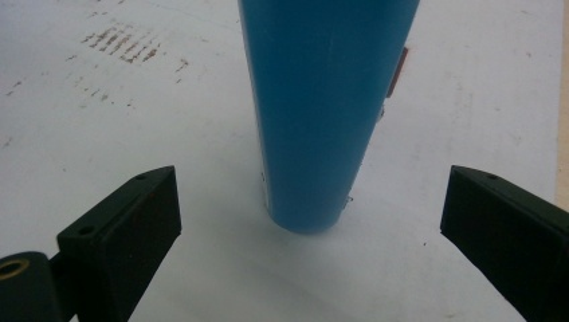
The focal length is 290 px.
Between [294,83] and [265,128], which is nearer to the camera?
[294,83]

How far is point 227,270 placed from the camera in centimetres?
15.8

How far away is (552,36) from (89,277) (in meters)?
0.368

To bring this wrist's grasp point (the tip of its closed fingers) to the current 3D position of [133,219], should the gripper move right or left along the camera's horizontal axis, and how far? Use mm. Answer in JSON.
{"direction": "left", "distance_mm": 44}

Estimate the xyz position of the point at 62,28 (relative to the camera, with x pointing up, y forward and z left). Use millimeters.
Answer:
(122, 266, 204)

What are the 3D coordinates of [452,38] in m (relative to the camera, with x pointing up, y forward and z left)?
(0.110, 0.258, -0.151)

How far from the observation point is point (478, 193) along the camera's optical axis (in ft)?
0.265

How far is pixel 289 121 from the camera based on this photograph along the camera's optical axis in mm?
85

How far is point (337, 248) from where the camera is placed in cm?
16.3

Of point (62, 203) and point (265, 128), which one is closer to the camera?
point (265, 128)

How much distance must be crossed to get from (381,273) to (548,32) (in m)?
0.276

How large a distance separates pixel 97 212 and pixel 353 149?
76 mm

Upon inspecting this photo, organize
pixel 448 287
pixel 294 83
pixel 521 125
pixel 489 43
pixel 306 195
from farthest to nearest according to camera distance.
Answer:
pixel 489 43, pixel 521 125, pixel 448 287, pixel 306 195, pixel 294 83

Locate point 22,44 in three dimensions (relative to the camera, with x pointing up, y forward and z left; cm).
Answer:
(10.3, 25.5, 23.0)

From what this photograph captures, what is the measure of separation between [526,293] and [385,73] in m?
0.062

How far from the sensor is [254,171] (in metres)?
0.189

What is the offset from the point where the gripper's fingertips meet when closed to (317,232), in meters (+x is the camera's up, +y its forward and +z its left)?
(-0.032, 0.053, -0.010)

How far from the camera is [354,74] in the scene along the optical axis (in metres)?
0.069

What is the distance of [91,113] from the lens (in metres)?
0.214

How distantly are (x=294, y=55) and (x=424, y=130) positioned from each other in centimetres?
17.1

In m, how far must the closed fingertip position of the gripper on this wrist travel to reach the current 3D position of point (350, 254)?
0.072

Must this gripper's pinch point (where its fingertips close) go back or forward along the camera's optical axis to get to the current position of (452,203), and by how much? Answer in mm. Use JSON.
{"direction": "back", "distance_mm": 21}

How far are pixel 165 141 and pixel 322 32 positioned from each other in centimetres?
16.8

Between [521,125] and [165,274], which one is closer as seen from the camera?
[165,274]

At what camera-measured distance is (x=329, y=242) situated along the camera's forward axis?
0.166 metres

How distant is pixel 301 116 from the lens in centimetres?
8.1

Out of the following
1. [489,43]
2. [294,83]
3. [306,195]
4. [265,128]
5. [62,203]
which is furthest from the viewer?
[489,43]
